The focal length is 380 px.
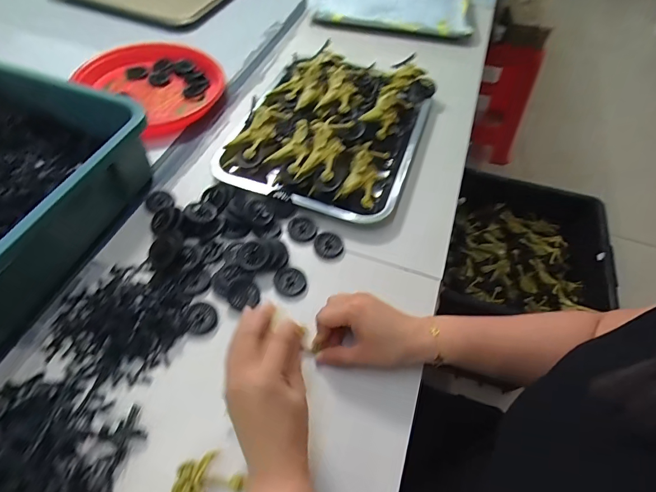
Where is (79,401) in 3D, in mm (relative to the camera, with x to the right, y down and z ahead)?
(-232, 145, 359)

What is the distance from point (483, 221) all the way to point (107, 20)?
0.965 metres

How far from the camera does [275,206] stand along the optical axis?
0.503 m

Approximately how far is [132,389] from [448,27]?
2.535 ft

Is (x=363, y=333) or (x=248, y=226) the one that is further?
(x=248, y=226)

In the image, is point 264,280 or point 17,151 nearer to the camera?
point 264,280

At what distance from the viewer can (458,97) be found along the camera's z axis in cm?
93.2

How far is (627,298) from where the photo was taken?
1.514 metres

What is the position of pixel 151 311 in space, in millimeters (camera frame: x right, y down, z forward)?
(-182, 67, 396)

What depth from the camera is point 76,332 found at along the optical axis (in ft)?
1.302

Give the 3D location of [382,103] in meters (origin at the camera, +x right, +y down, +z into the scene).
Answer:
(0.080, -0.210, 0.567)

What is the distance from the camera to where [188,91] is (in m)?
0.649

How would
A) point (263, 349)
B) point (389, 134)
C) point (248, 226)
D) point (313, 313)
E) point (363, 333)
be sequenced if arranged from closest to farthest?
1. point (263, 349)
2. point (363, 333)
3. point (313, 313)
4. point (248, 226)
5. point (389, 134)

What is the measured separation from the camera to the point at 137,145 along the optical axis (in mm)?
489

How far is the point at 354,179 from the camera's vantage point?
51.3 centimetres

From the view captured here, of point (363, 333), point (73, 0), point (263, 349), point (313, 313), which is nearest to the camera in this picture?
point (263, 349)

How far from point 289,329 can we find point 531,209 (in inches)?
36.04

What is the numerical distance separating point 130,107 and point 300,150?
213mm

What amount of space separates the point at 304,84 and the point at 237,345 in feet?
1.379

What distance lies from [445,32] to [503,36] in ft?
1.891

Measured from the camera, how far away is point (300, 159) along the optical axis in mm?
514

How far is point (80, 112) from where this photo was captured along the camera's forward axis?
0.491 metres

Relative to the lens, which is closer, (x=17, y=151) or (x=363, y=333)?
(x=363, y=333)
